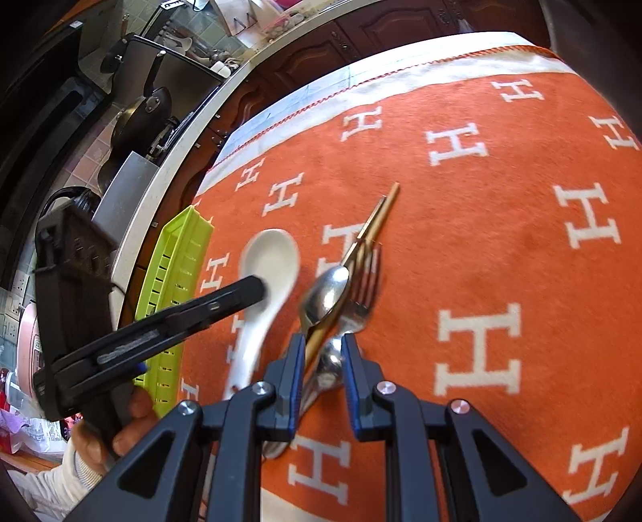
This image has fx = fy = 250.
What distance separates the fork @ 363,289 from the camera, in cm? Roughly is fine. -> ~15 cm
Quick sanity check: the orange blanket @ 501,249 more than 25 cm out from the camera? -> No
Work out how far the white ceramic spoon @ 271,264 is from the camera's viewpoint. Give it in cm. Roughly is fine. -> ~17 cm
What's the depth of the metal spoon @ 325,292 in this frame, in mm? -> ~154 mm
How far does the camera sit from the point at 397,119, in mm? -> ~191 mm
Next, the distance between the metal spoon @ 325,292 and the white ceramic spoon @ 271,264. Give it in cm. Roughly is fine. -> ~5 cm
